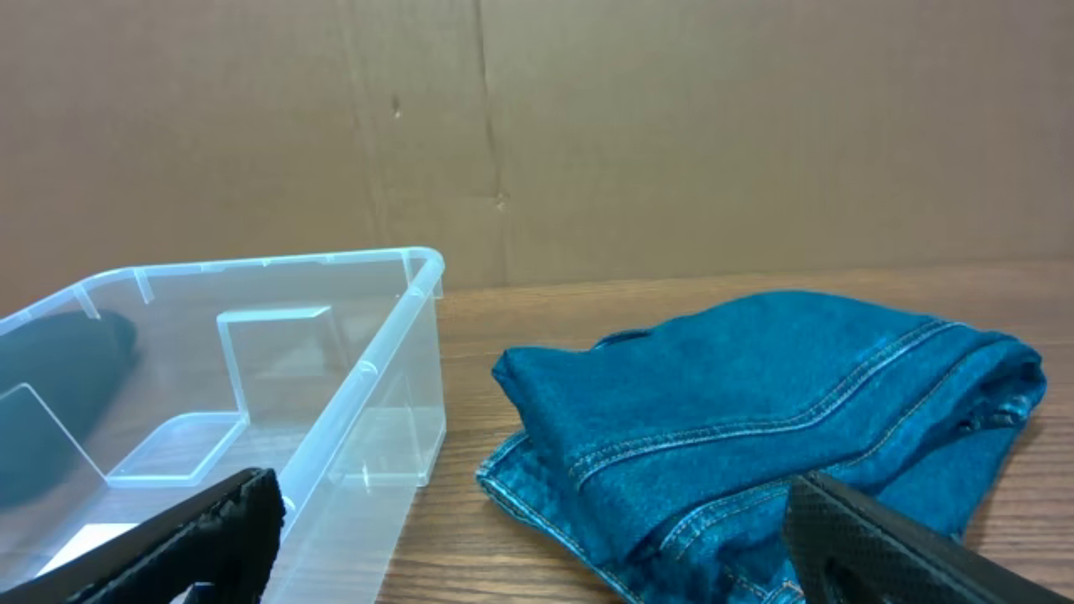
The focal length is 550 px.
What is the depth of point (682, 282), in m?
0.618
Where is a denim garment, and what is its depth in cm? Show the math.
Pixel: (792, 383)
Edge pixels: (500, 447), (1009, 447)
Size in pixels = 1009 - 500 = 509 px
Actual size ≈ 30.0 cm
Depth = focal length × actual size / size in pixels = 550 × 30.0 / 509 = 32.4 cm
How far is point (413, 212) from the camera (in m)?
0.632
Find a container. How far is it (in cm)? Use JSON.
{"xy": [192, 371], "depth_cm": 43.4}
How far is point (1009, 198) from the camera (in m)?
0.564
